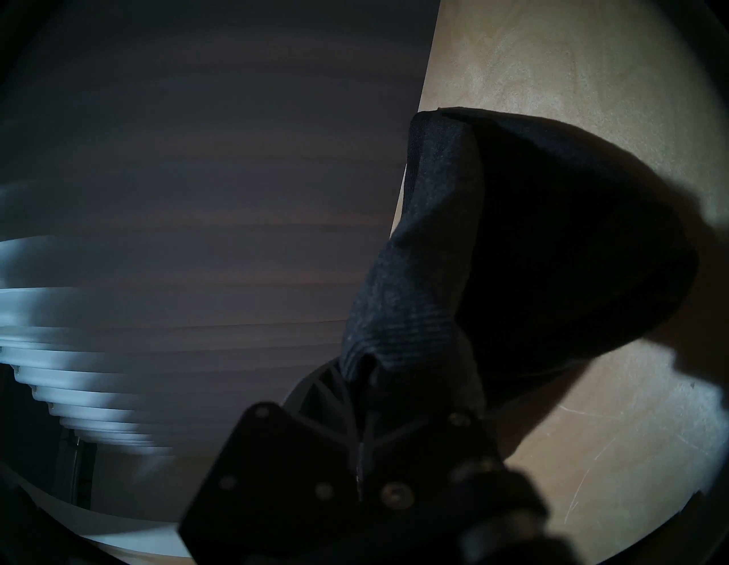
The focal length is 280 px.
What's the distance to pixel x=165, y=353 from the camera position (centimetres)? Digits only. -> 118.2
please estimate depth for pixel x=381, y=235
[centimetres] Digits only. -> 98.5
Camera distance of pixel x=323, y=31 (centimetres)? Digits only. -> 55.1
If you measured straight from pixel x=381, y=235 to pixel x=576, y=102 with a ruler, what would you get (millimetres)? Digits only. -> 879
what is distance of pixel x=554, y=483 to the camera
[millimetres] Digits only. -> 130
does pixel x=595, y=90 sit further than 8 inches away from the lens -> No.
